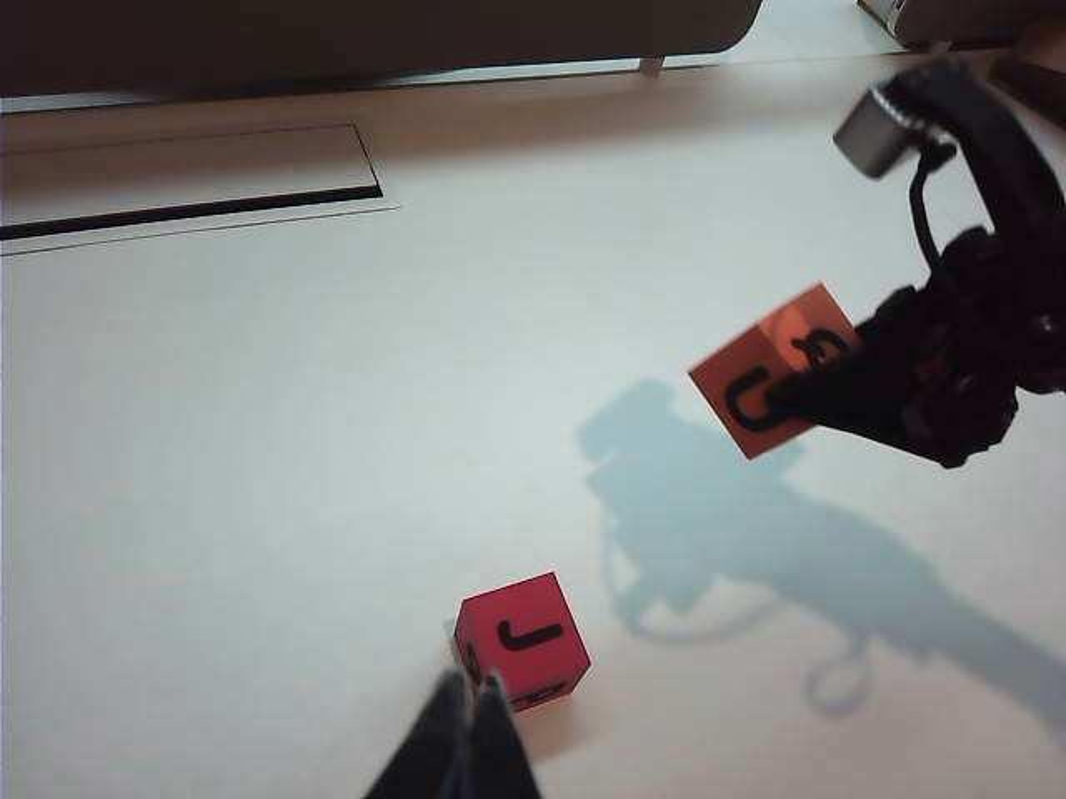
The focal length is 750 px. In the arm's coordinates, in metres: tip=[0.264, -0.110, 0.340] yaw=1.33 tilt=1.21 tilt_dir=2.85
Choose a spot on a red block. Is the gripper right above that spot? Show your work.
Red block: pixel (522, 641)
Spot straight below the gripper: below the picture
Error right in the picture ≈ 0.033 m
Error up in the picture ≈ 0.120 m
Picture right, in the arm's axes = (cos(yaw), sin(yaw)) = (cos(1.33), sin(1.33)) = (0.238, 0.971)
Picture up, in the arm's axes = (-sin(yaw), cos(yaw)) = (-0.971, 0.238)
Move = error right × picture right + error up × picture up = 0.033 × (0.238, 0.971) + 0.120 × (-0.971, 0.238) = (-0.109, 0.061) m
Target = tip + move = (0.264, -0.110) + (-0.109, 0.061) = (0.155, -0.049) m
Distance to move = √((-0.109)² + 0.061²) = 0.125 m
Lined up (within 0.02 m)? 0.125 ≥ 0.02, so no
